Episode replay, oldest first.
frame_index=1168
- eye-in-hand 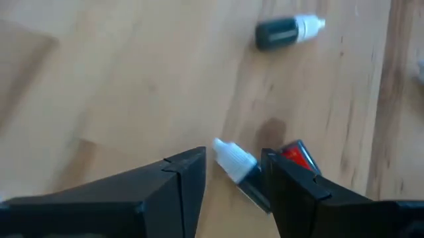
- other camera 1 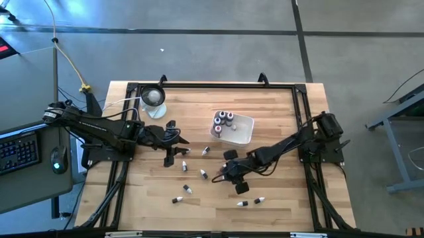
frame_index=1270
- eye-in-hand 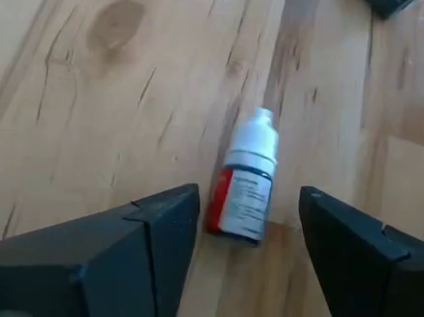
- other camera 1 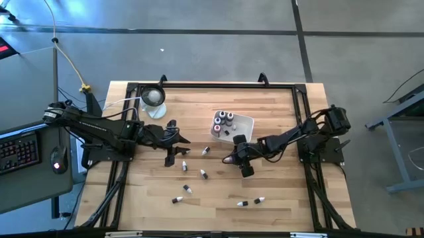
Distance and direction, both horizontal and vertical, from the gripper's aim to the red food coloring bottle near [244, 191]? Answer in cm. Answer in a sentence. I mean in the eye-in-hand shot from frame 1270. Move 0.4 cm to the left and 0.8 cm up to align with the red food coloring bottle near [244, 191].
